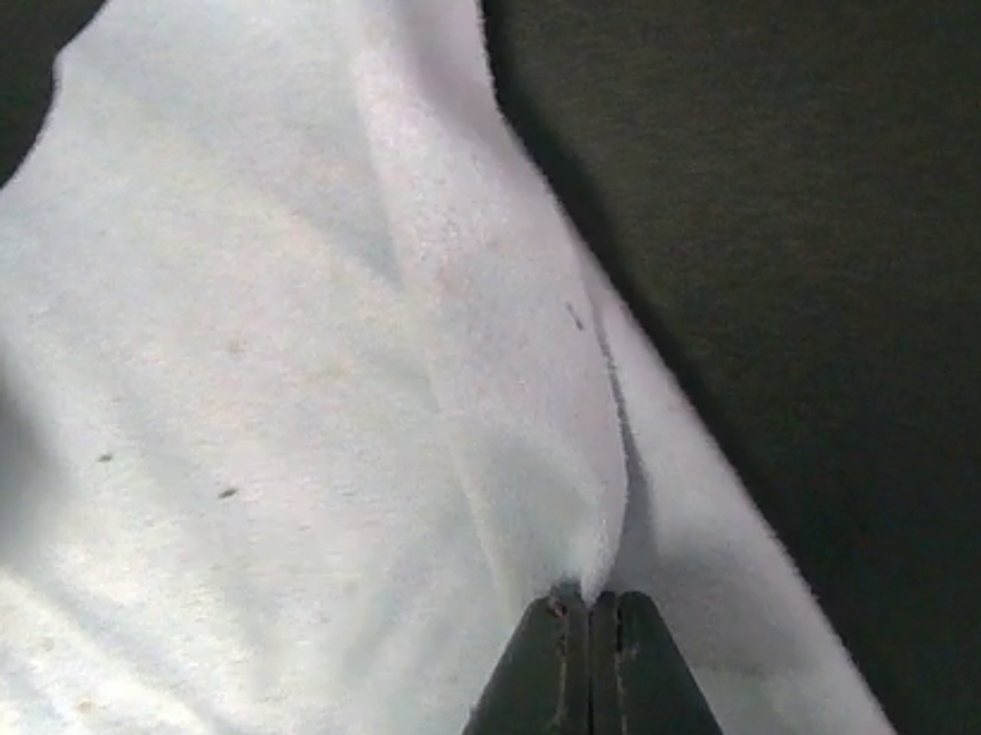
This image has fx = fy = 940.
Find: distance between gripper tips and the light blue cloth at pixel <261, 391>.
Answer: 4.4 cm.
